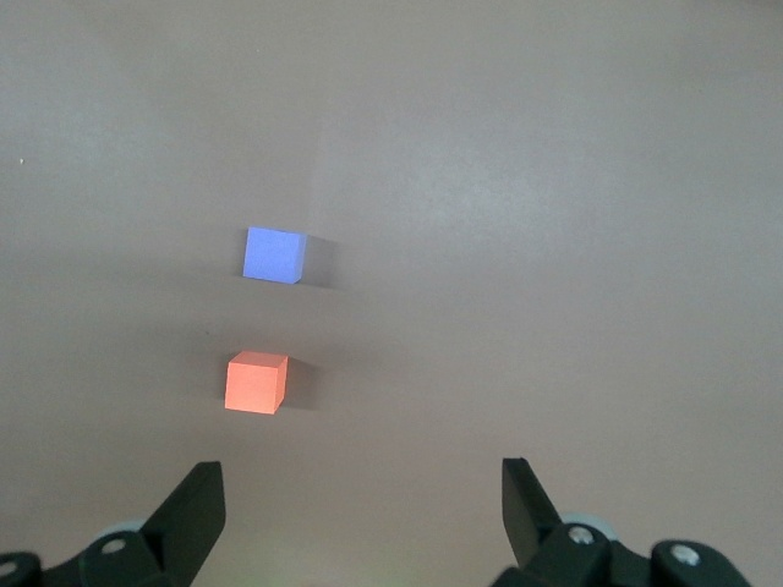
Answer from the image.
Prompt: Please say if the blue block is on the left or right of the tool.
Response: Pretty sure it's left.

Prompt: Could you estimate how far the blue block is from the camera, in centimetres?
Response: That's 55.7 centimetres.

